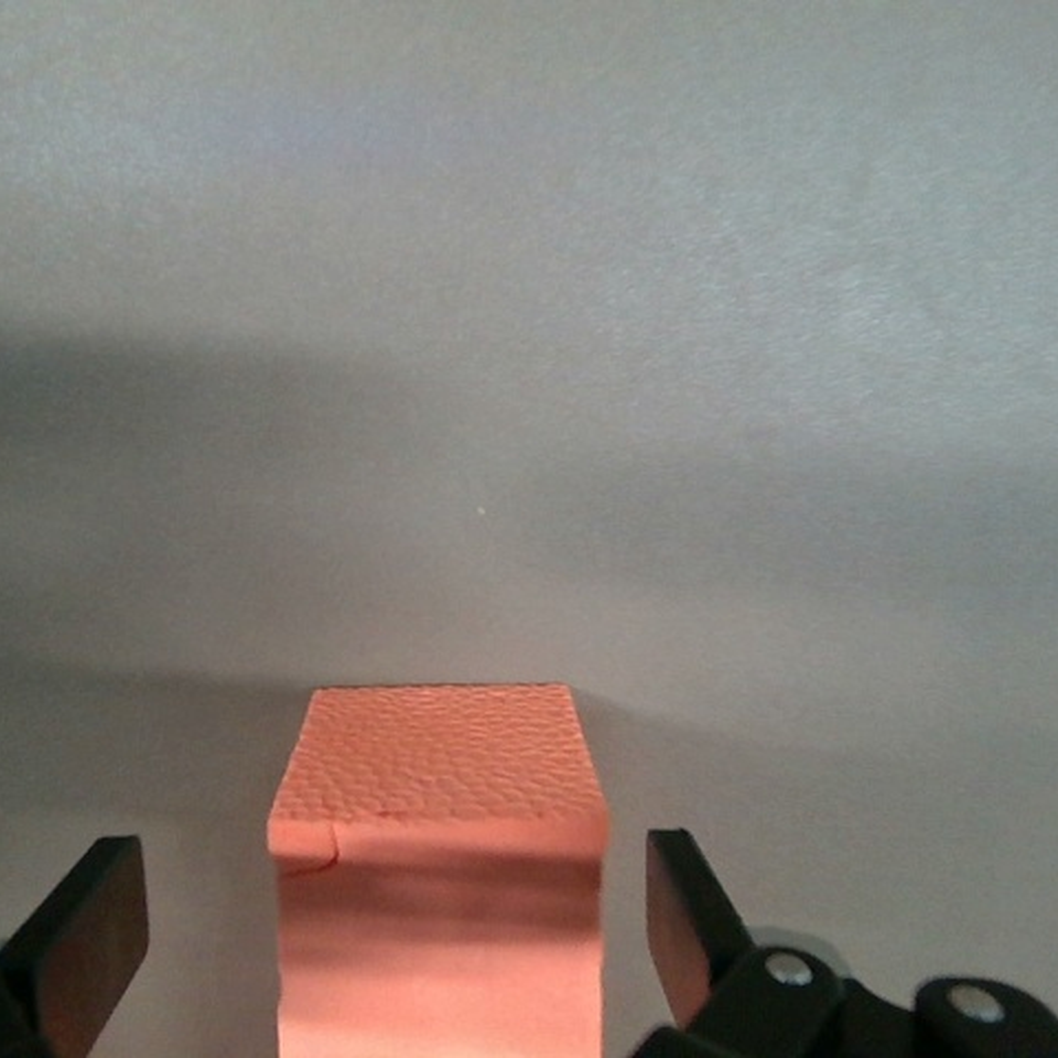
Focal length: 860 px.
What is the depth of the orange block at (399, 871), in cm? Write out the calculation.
Physical span: about 5.4 cm
Edge pixels: (278, 871), (600, 871)
Span in the image = 600 - 278 = 322 px
Depth = focal length * physical span / span in the image = 860 * 5.4 / 322 = 14.4 cm
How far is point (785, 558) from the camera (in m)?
0.196
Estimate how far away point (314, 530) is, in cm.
19.3
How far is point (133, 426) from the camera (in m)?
0.188
